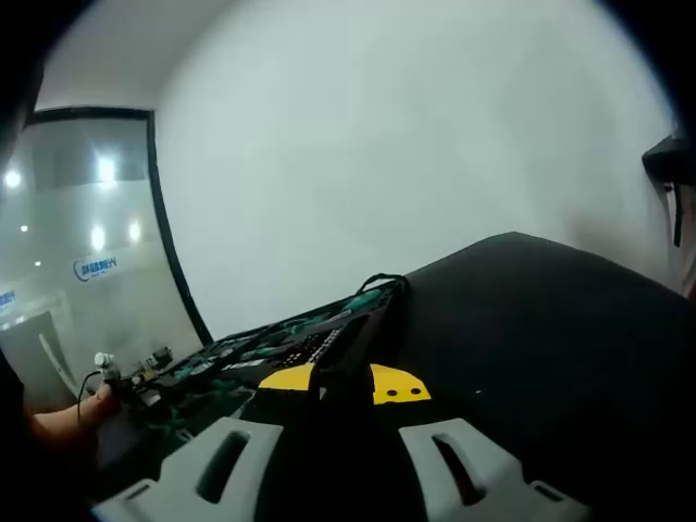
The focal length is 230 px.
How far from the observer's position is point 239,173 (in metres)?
0.68

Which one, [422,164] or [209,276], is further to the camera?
[209,276]

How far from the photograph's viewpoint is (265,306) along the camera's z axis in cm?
74.9

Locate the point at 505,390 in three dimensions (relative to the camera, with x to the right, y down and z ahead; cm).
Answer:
(8.6, 7.0, 8.7)

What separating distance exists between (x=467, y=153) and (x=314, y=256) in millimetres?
479

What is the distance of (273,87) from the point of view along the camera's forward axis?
0.57m

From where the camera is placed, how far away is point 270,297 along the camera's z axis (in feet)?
2.40

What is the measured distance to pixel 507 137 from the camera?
0.39 m

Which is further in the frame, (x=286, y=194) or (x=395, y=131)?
(x=286, y=194)

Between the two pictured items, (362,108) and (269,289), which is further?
(269,289)

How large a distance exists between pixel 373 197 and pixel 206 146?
0.73m

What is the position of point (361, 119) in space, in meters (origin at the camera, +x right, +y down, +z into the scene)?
(0.038, -0.363, 0.505)

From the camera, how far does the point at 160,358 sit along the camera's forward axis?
0.71 m

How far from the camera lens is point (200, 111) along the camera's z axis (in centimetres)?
70.9

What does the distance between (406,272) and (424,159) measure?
0.28 metres

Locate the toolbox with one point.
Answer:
(283, 348)

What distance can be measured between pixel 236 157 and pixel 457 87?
2.340 ft

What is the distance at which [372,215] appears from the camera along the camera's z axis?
1.820ft
